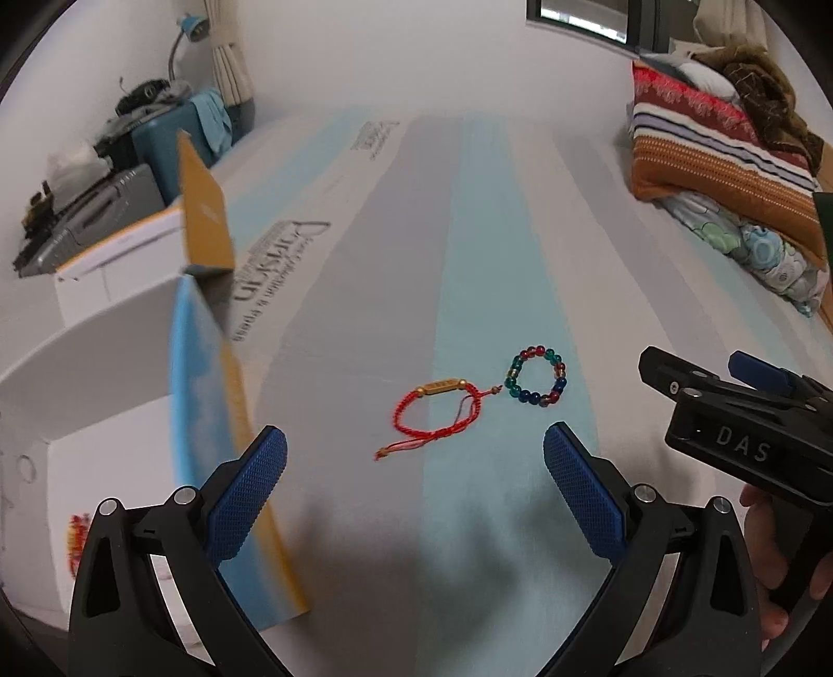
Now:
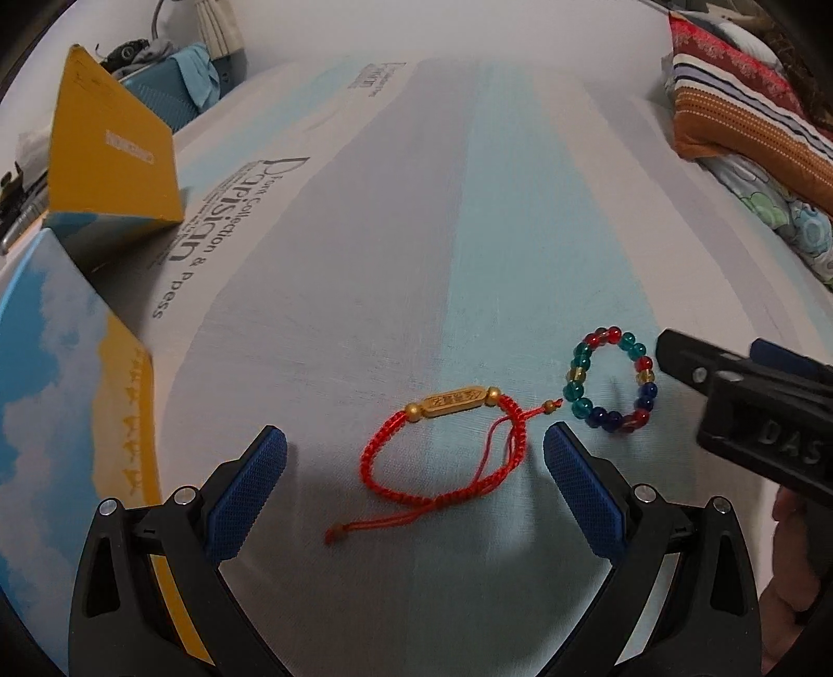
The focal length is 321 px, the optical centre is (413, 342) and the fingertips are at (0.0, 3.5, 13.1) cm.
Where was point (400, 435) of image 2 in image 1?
[413, 404]
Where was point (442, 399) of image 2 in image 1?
[435, 385]
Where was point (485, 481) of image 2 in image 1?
[459, 425]
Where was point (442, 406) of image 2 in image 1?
[435, 388]
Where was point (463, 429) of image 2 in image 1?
[446, 401]
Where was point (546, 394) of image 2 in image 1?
[493, 383]
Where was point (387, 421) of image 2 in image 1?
[406, 396]
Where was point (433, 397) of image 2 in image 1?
[430, 383]
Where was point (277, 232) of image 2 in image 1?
[320, 285]
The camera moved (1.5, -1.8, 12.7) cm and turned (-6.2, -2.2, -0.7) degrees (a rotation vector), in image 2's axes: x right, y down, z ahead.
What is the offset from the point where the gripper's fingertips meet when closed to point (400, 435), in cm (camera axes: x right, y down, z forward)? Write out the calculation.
Match in image 1: (413, 404)
Lens distortion: small
With the camera's turn undone = (413, 404) rotated by (6.2, 2.2, 0.7) degrees = (425, 369)
Disparity in y = 369 - 435 = -66 px
Pixels from centre = 369 - 342 = 27 px
Depth = (focal length * move down - pixels from centre * move ahead) / disparity = (321 * (-1.8) - 27 * 12.7) / (-66) = (-577.8 - 342.9) / (-66) = -920.7 / (-66) = 14.0 cm
Right of the camera = (x - centre x) * depth / focal length = (400 - 413) * 14.0 / 321 = -0.6 cm
Down from the camera = (y - centre y) * depth / focal length = (435 - 342) * 14.0 / 321 = 4.1 cm
Offset = (right, down, depth) - fingertips = (-0.6, 4.1, 14.0) - (0.0, 3.5, 13.1) = (-0.6, 0.6, 0.9) cm
Would the fingertips close on that exact spot? maybe
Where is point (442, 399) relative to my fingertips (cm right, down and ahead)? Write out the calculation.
Match in image 1: (435, 385)
Lens distortion: small
With the camera's turn undone = (435, 385) rotated by (6.2, 2.2, 0.7) degrees = (447, 350)
Disparity in y = 350 - 399 = -49 px
Pixels from centre = 350 - 342 = 8 px
Depth = (focal length * move down - pixels from centre * move ahead) / disparity = (321 * (-1.8) - 8 * 12.7) / (-49) = (-577.8 - 101.6) / (-49) = -679.4 / (-49) = 13.9 cm
Right of the camera = (x - centre x) * depth / focal length = (442 - 413) * 13.9 / 321 = 1.3 cm
Down from the camera = (y - centre y) * depth / focal length = (399 - 342) * 13.9 / 321 = 2.5 cm
Offset = (right, down, depth) - fingertips = (1.3, 2.5, 13.9) - (0.0, 3.5, 13.1) = (1.3, -1.0, 0.8) cm
Would the fingertips close on that exact spot? maybe
